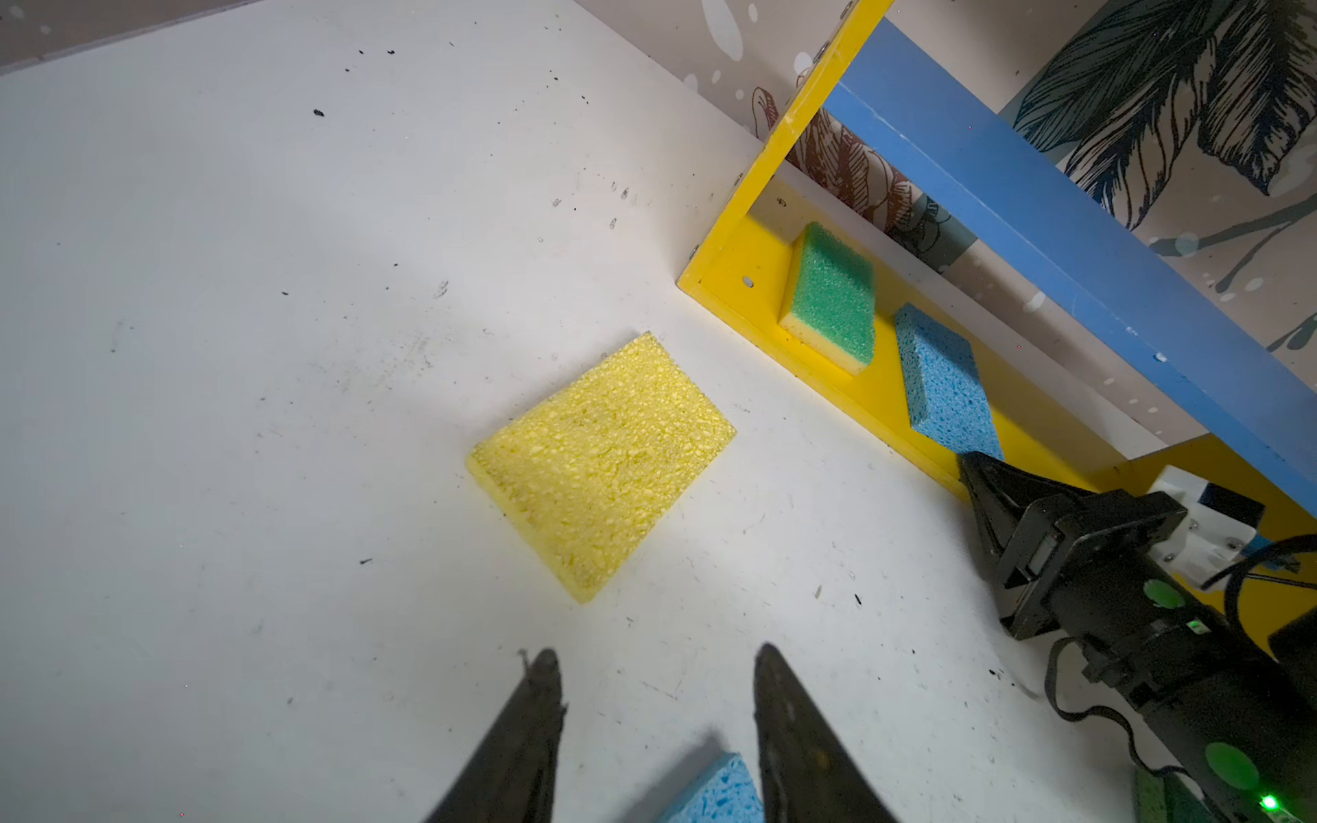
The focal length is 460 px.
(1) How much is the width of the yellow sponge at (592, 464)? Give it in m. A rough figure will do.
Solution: 0.07
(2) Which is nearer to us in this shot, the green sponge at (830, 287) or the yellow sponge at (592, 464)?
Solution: yellow sponge
